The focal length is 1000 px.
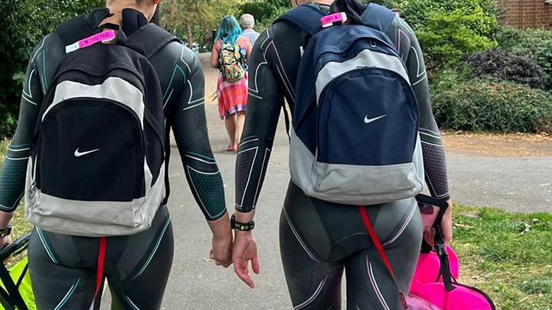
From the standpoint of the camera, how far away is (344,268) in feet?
11.6

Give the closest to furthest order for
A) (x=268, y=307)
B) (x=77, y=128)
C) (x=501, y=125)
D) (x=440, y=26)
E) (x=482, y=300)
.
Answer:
(x=77, y=128)
(x=482, y=300)
(x=268, y=307)
(x=501, y=125)
(x=440, y=26)

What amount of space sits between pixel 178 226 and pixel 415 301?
18.4 feet

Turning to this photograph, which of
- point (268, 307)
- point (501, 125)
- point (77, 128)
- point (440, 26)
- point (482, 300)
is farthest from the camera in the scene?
point (440, 26)

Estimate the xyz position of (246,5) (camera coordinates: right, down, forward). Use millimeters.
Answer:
(-1309, -6721, 44536)

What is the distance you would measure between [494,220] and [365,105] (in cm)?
595

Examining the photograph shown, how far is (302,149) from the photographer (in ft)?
11.1

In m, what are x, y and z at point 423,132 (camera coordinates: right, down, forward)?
(0.53, -0.08, 3.62)

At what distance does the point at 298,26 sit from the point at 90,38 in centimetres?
73

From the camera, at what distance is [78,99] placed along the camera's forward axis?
3069 mm

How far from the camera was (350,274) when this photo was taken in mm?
3444

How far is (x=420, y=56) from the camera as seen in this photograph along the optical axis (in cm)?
360

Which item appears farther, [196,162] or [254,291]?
[254,291]

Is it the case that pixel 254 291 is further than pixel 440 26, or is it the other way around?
pixel 440 26

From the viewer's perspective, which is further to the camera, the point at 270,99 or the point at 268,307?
the point at 268,307

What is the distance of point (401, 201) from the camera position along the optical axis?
11.1 ft

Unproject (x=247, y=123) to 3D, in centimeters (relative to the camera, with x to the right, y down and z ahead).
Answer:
(-10, -11, 360)

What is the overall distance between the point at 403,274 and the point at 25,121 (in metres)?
1.38

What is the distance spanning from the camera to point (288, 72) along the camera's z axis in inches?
138

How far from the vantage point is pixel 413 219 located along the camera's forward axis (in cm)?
342

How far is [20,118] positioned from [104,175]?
1.54 feet

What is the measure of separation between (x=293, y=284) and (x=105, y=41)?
1.09 metres

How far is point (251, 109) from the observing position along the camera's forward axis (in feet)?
11.7
